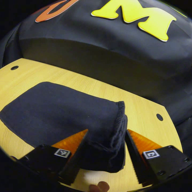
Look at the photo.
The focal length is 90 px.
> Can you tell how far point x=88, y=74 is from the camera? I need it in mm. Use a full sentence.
The camera sees point x=88, y=74 at a depth of 412 mm.
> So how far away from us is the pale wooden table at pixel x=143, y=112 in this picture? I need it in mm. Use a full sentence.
From the viewpoint of this photo, the pale wooden table at pixel x=143, y=112 is 350 mm away.
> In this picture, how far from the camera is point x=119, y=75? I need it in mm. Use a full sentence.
Along the camera's viewing axis, point x=119, y=75 is 376 mm out.
